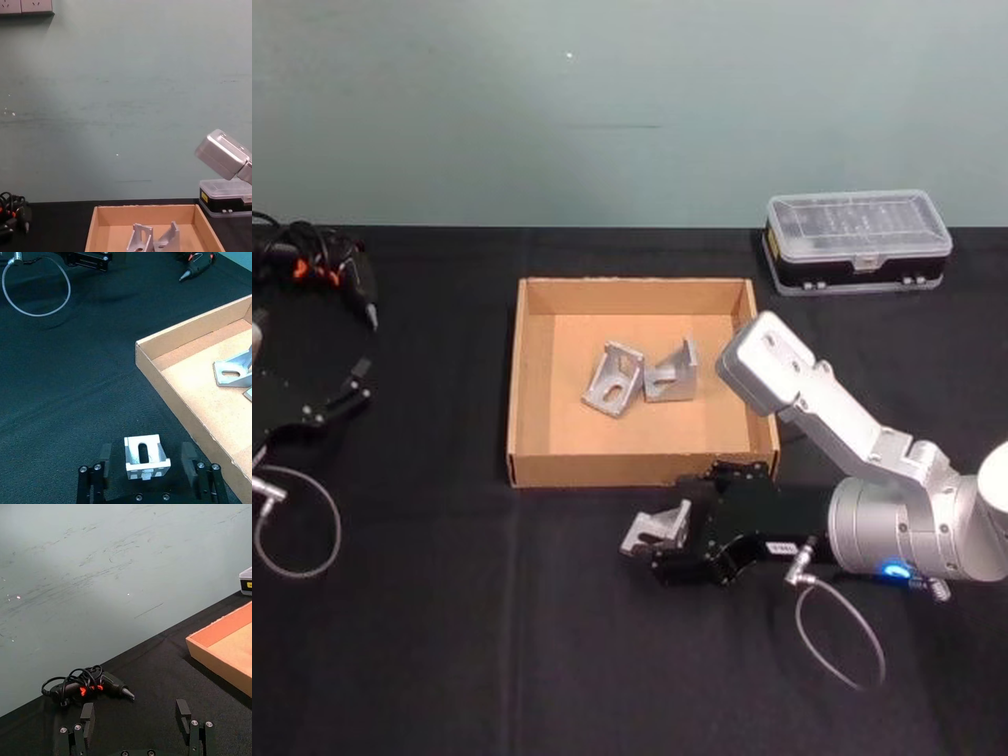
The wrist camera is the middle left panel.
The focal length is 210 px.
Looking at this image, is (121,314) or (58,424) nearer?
(58,424)

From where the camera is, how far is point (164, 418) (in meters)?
0.226

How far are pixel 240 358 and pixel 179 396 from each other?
4.20 inches

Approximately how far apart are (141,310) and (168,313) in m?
0.044

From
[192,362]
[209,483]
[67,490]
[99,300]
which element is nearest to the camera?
[209,483]

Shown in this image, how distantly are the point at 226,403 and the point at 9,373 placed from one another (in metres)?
0.268

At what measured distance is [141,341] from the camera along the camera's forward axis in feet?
0.783

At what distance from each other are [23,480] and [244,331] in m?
0.337

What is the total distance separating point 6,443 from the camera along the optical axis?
21.3cm

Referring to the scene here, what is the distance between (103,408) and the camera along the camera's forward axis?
234 millimetres

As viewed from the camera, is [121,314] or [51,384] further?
[121,314]

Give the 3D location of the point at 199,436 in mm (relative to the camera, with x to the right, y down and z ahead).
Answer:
(71, 57, 197)

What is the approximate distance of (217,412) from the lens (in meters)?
0.227

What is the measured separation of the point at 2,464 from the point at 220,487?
194 millimetres

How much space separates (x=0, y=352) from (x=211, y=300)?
341mm

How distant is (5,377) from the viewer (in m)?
0.260

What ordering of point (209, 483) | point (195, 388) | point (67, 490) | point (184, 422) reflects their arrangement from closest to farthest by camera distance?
1. point (209, 483)
2. point (67, 490)
3. point (184, 422)
4. point (195, 388)

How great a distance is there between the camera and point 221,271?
407mm

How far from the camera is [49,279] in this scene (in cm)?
38.5

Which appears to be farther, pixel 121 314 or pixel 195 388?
pixel 121 314

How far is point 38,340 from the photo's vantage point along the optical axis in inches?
11.71

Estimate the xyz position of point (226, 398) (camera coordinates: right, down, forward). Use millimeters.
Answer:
(118, 24, 238)

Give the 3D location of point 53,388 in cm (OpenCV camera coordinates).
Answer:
(-8.7, 1.3, 25.0)
